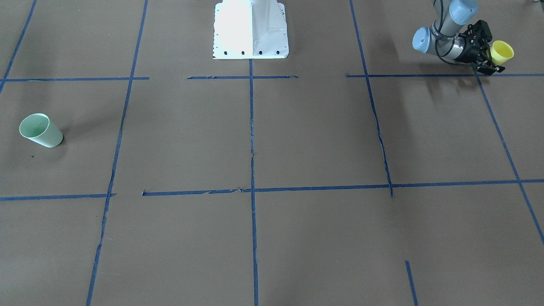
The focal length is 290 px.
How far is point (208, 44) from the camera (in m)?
1.050
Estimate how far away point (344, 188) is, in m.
0.847
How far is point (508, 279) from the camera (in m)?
0.769
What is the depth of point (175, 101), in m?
0.945
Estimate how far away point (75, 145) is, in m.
0.867
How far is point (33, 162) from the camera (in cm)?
83.9
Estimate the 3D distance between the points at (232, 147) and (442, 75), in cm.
77.4
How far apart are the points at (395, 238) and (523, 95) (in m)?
0.725
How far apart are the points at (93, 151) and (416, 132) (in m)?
0.987
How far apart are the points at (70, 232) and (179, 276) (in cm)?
31.5
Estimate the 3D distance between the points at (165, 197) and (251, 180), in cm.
24.1
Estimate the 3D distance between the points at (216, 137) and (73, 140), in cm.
42.1
